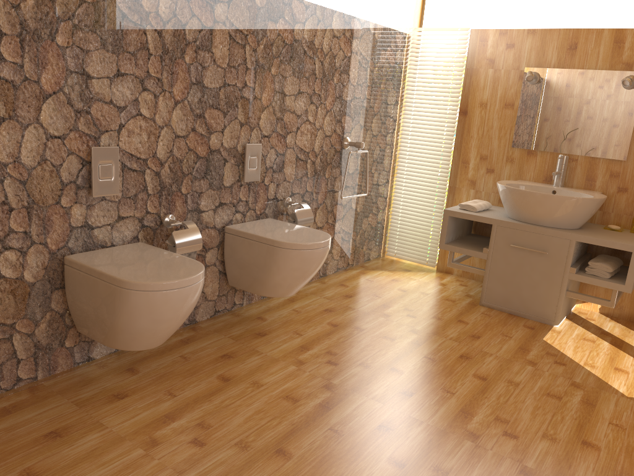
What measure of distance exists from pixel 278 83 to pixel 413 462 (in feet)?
6.58

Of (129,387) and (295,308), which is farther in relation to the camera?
(295,308)

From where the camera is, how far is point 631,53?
326 cm

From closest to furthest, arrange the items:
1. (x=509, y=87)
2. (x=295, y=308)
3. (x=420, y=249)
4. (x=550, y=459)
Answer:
1. (x=550, y=459)
2. (x=295, y=308)
3. (x=509, y=87)
4. (x=420, y=249)

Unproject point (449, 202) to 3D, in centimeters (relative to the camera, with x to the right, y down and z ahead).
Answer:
(98, -26, 407)

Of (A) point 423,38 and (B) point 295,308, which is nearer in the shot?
(B) point 295,308

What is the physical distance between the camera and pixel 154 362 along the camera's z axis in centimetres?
243

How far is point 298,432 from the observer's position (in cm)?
202

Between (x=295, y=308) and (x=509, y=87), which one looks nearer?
(x=295, y=308)

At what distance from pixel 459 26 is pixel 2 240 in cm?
333

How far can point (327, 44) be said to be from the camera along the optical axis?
3.25 metres

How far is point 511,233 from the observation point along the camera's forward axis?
3.34m

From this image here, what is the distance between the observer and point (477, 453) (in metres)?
1.99

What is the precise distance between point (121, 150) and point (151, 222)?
1.19ft

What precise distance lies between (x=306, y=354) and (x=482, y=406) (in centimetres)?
83

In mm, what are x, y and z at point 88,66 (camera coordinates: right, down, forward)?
(-864, -648, 2078)

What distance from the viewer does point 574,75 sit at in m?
3.45

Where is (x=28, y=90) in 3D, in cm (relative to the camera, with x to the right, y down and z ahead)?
(-101, -51, 192)

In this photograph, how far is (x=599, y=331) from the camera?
3.25m

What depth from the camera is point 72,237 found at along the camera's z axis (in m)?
2.17

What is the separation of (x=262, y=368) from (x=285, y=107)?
4.72ft

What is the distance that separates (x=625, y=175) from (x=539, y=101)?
2.32 feet

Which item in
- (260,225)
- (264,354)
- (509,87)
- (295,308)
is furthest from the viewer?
(509,87)
